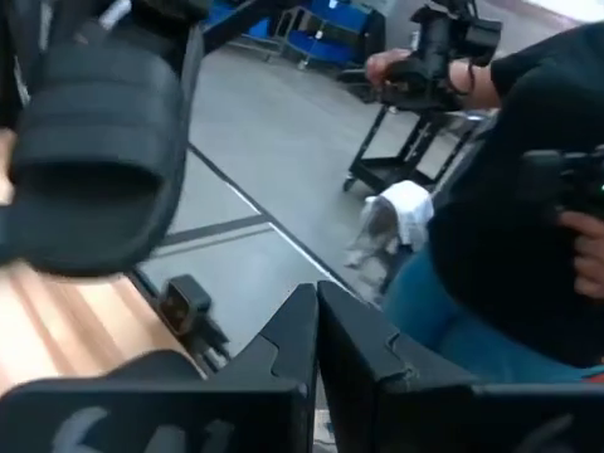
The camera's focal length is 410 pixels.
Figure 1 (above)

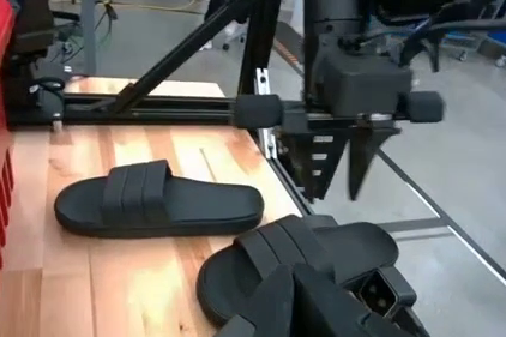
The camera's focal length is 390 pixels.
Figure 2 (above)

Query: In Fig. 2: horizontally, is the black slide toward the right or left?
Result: left
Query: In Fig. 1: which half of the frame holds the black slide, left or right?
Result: left
